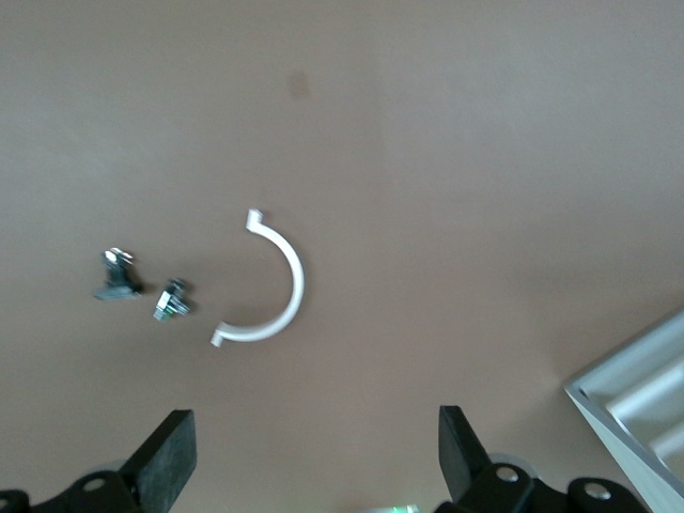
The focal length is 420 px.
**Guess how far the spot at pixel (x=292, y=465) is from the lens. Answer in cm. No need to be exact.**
63

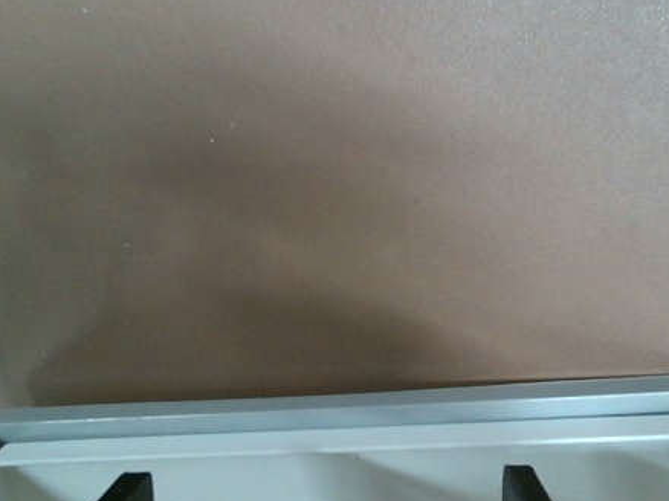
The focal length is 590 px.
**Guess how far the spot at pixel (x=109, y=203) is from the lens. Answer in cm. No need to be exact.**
21

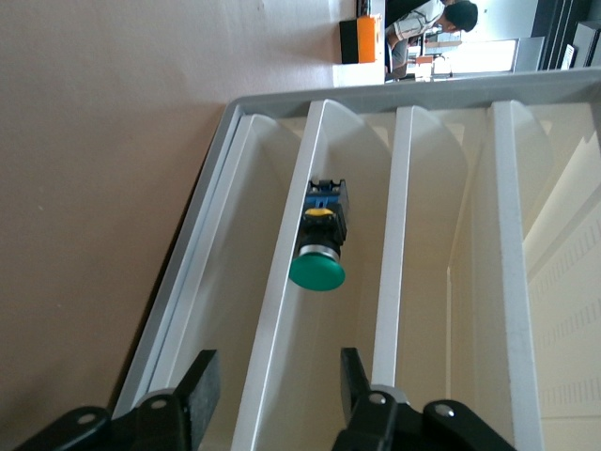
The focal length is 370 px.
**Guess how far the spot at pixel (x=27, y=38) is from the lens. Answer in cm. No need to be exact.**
16

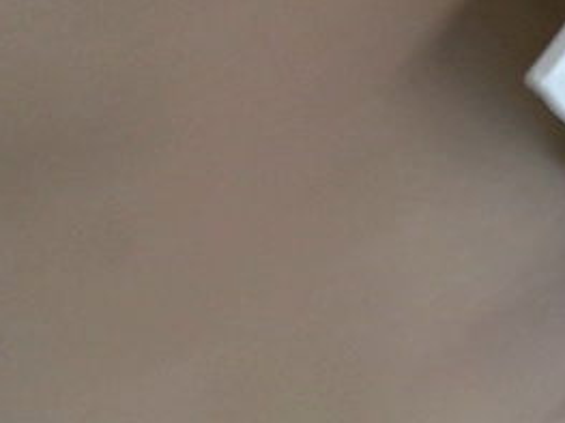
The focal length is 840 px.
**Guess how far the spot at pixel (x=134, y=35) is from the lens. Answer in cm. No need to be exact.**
37

